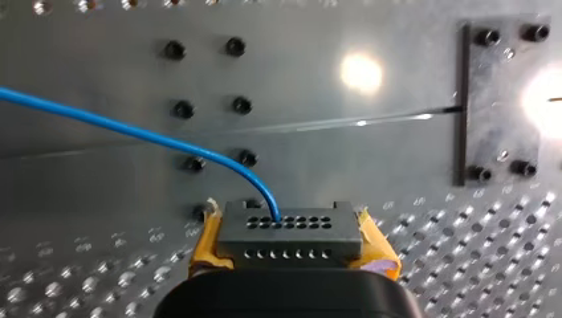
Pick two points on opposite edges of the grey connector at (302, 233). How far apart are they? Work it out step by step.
True span ≈ 4.1 cm
Opposite edges: (219, 233), (359, 233)
Apparent span = 359 − 219 = 140 px
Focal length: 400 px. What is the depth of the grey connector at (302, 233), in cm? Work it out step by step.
Distance = focal length × true span ÷ apparent span = 400 × 4.1 ÷ 140 = 11.7 cm
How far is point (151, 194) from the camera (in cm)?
22.1
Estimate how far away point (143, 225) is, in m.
0.23
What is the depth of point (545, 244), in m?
0.27
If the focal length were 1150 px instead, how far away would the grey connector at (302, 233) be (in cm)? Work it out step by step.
Distance = focal length × true span ÷ apparent span = 1150 × 4.1 ÷ 140 = 33.7 cm
